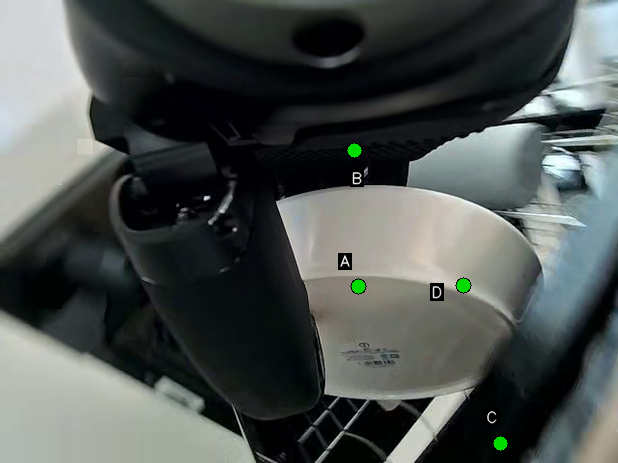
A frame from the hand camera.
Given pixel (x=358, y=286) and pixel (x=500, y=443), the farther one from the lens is pixel (x=500, y=443).
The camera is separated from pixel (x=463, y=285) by 10 centimetres.
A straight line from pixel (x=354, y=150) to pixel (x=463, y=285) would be 6 centimetres long.
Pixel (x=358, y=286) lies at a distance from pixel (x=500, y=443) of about 10 centimetres.
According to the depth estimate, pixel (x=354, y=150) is 8 centimetres from the camera.
